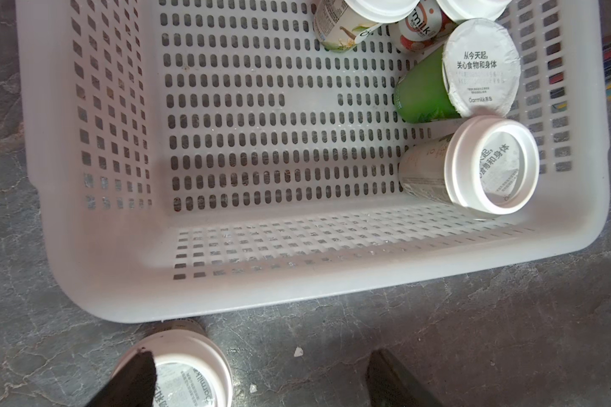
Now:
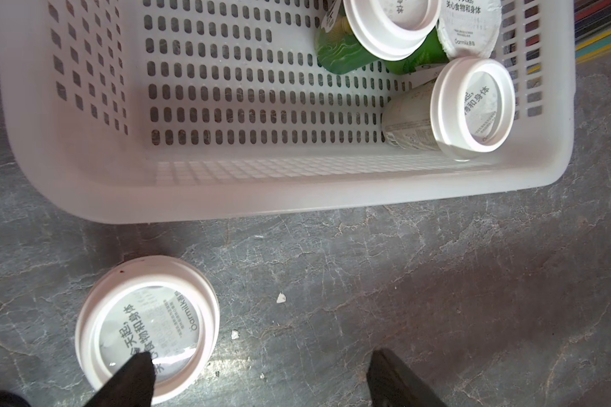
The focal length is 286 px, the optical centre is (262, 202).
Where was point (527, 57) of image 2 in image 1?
[553, 110]
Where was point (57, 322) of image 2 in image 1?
[92, 375]
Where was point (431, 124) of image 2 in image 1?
[446, 185]
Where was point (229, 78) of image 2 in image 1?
[244, 144]
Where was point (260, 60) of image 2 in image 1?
[274, 124]
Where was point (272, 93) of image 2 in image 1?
[285, 154]
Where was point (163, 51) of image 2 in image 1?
[184, 125]
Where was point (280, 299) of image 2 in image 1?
[298, 352]
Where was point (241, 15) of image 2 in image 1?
[255, 84]
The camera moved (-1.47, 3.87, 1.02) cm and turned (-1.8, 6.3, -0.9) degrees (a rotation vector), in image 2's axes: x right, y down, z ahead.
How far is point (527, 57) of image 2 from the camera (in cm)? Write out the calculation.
Match in image 1: (553, 110)
Lens distortion: small, but non-square pixels can throw off triangulation
Estimated depth ≈ 22.8 cm
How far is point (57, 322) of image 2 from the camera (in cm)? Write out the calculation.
Match in image 1: (92, 375)
Lens distortion: small, but non-square pixels can throw off triangulation
Estimated depth ≈ 19.8 cm
